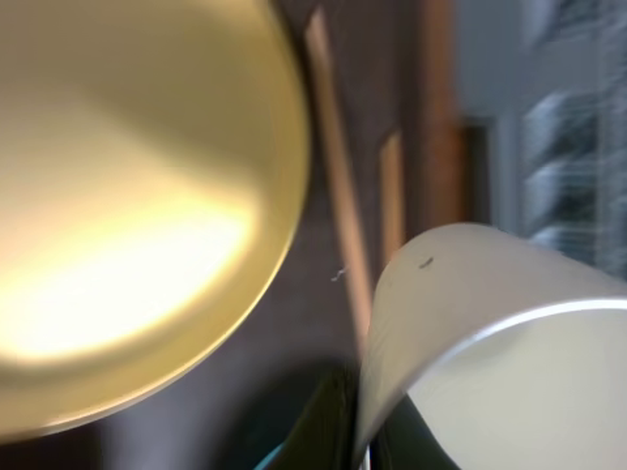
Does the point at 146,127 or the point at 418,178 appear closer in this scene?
the point at 146,127

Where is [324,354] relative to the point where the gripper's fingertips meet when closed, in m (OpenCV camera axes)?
(-0.002, 0.031, 0.135)

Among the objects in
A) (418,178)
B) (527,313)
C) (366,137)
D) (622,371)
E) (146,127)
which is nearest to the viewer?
(527,313)

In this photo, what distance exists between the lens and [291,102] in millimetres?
184

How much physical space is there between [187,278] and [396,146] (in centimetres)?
13.9

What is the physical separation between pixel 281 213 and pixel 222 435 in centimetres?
10.6

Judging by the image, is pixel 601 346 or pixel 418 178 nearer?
pixel 601 346

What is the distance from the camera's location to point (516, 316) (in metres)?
0.07

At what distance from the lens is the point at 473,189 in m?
0.29

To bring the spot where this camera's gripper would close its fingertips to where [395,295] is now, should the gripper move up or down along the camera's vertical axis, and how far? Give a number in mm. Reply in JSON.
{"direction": "up", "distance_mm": 18}

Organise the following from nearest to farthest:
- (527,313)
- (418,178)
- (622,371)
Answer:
1. (527,313)
2. (622,371)
3. (418,178)

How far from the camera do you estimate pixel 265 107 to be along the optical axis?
18.4 cm

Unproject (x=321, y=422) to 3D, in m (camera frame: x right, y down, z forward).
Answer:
(0.002, 0.030, 0.069)

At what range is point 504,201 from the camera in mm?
270

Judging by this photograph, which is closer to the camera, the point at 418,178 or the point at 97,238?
the point at 97,238

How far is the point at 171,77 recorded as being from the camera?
0.565 feet

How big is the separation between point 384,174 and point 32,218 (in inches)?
6.53

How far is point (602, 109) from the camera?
21.6 centimetres

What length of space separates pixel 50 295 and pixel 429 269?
12.8 centimetres

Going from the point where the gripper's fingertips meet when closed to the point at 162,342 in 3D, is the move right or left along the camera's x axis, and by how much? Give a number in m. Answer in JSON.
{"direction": "left", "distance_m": 0.066}

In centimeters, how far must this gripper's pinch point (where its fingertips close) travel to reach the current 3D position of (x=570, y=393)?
6.8

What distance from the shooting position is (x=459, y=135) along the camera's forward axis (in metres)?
0.28

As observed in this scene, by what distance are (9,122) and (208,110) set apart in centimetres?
6.6

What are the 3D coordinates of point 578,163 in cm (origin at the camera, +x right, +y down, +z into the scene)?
(15.4, -4.1, 23.1)

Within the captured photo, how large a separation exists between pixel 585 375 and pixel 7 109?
0.19 m

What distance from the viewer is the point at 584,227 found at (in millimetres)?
234

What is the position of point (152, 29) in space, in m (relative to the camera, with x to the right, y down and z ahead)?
(-0.061, -0.078, 0.167)
